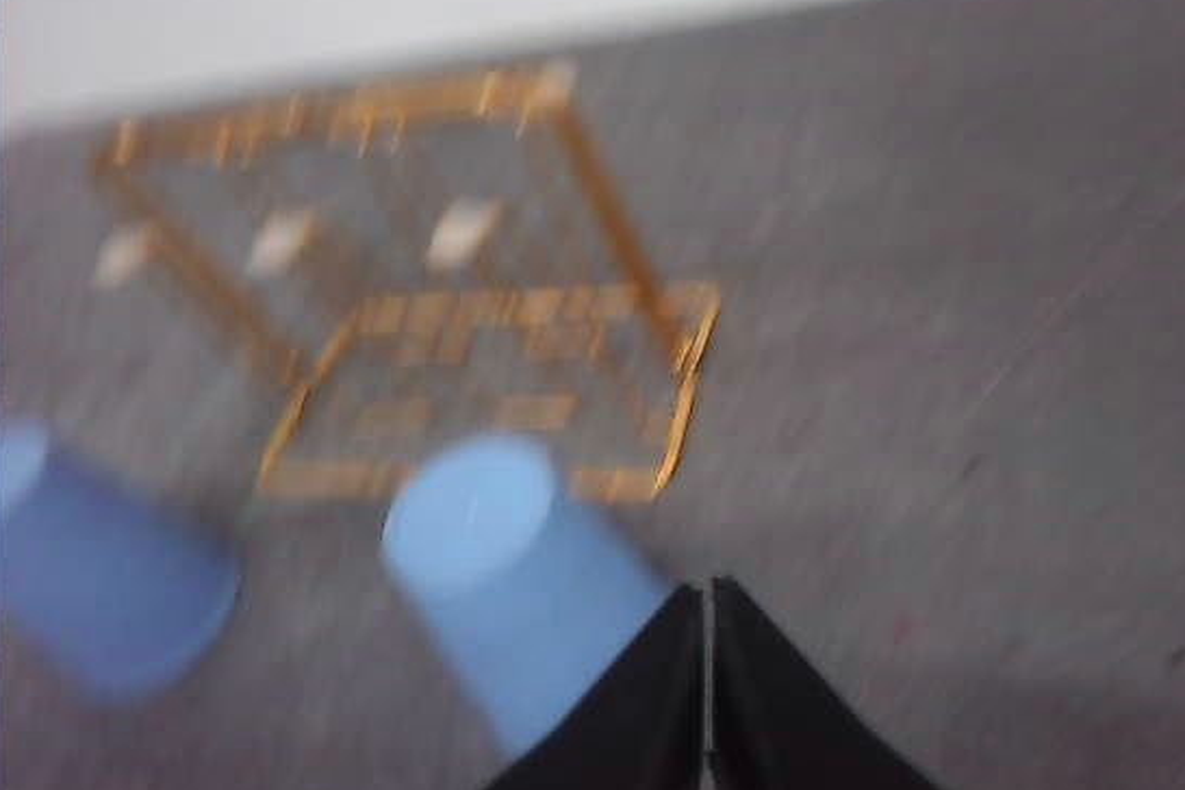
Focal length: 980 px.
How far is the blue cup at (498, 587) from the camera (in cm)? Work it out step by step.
Real span ≈ 6.6 cm
Endpoints: (434, 646), (588, 505)
Span in pixels = √((588 - 434)² + (646 - 505)²) = 209 px
Distance from the camera = focal length · real span / span in pixels = 980 · 6.6 / 209 = 30.9 cm
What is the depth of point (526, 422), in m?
0.492
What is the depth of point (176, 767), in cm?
40.5
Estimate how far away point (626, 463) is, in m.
0.456
